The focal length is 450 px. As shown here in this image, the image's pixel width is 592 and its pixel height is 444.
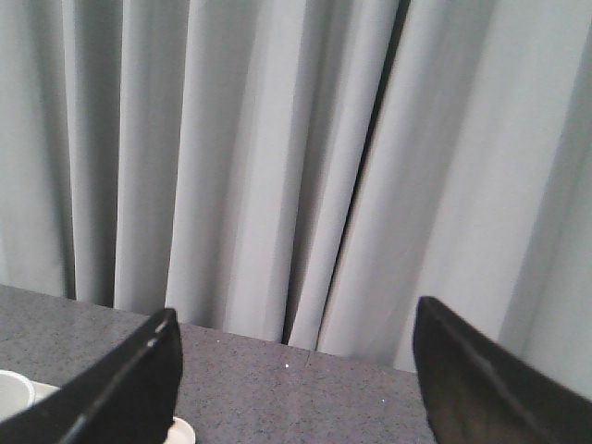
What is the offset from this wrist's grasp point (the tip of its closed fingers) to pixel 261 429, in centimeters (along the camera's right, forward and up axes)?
(-3.8, 39.3, -21.0)

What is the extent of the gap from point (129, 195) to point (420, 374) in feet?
2.079

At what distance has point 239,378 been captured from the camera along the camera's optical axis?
23.20 inches

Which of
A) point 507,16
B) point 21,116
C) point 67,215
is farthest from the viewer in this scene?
point 67,215

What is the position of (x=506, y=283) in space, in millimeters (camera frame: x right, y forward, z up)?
(282, 606, -95)

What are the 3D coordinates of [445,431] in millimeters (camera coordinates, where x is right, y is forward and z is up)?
(32, 96, -46)

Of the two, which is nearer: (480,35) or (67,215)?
(480,35)

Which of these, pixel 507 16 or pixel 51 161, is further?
pixel 51 161

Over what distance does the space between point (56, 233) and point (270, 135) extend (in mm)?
379

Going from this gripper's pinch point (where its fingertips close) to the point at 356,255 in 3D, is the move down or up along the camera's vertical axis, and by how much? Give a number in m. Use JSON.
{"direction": "down", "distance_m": 0.030}

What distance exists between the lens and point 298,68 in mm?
582

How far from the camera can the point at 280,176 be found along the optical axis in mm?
619

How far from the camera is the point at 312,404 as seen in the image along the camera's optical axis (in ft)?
1.838

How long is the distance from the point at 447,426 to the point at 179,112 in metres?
0.624

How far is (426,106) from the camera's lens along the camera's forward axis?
23.31 inches

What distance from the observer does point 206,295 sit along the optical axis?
71.6 centimetres

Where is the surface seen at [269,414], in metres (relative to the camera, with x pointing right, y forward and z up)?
(-0.027, 0.532, -0.236)

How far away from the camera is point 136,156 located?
66.6 centimetres

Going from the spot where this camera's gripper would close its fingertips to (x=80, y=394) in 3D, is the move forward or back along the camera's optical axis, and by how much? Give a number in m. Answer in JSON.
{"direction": "back", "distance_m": 0.041}

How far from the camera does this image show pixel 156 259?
73.1 cm

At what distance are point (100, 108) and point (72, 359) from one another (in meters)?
0.348

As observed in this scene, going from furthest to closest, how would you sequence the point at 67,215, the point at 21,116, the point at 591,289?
the point at 67,215, the point at 21,116, the point at 591,289

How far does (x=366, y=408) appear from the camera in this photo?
0.566 metres

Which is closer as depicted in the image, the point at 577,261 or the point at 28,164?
the point at 577,261

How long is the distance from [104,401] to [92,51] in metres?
0.668

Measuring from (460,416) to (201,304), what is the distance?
2.167 ft

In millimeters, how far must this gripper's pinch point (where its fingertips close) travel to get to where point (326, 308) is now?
566
